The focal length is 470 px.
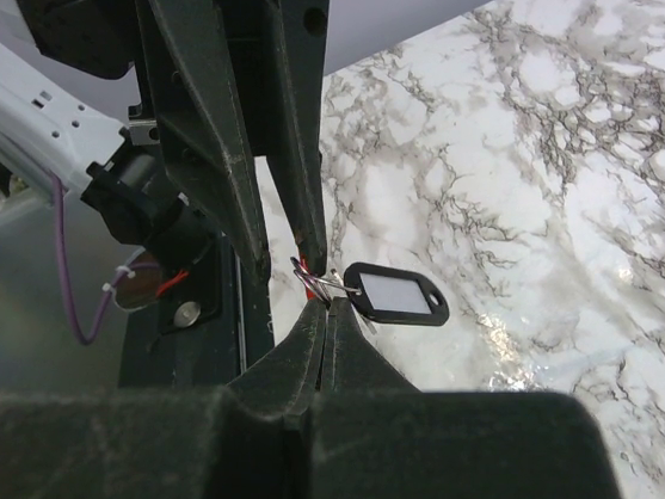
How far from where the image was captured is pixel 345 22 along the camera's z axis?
0.662 metres

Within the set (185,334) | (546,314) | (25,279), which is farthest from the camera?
(25,279)

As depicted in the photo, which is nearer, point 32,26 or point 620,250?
point 32,26

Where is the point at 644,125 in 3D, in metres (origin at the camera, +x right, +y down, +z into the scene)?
(0.284, -0.113, 0.412)

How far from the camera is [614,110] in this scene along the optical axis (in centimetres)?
43.6

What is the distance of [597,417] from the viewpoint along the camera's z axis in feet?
0.947

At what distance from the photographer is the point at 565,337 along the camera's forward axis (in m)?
0.327

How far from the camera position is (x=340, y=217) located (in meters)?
0.487

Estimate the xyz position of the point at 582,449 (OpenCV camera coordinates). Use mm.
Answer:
(17, 14, 31)

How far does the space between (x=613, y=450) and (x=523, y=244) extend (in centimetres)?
16.8

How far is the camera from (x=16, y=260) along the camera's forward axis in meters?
0.676

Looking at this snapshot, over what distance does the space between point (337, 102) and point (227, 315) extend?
12.85 inches

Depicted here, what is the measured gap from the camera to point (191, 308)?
474mm

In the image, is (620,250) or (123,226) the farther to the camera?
(123,226)

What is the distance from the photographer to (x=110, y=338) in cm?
50.1

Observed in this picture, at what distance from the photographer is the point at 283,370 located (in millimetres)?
89

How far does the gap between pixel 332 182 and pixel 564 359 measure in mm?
304

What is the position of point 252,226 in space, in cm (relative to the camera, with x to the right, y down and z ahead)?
(-2.4, -0.7, 14.1)

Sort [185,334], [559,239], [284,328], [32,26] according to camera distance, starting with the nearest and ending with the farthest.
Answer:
[32,26] < [559,239] < [284,328] < [185,334]

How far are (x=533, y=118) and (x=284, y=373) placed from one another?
46.4cm

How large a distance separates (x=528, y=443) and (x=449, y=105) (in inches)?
21.41

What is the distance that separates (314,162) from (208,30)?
5.0cm

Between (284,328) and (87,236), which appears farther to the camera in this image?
(87,236)
